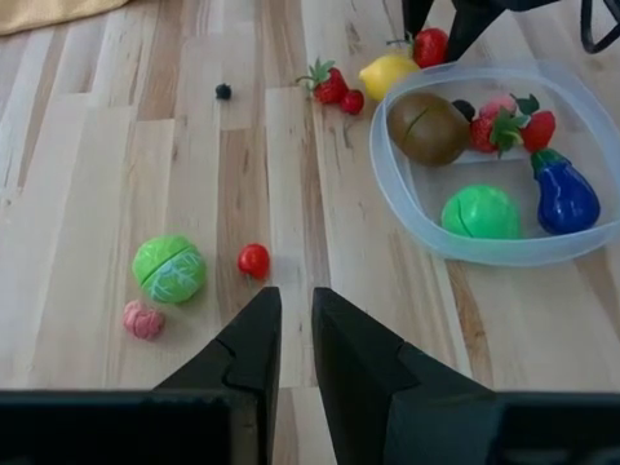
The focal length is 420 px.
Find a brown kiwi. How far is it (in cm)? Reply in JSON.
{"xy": [426, 127], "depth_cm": 33.1}
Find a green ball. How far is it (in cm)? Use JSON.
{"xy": [479, 212], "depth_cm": 29.2}
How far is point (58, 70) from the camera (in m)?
0.437
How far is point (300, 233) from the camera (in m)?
0.333
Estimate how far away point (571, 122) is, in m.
0.363
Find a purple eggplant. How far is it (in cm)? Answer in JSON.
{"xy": [563, 195], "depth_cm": 30.2}
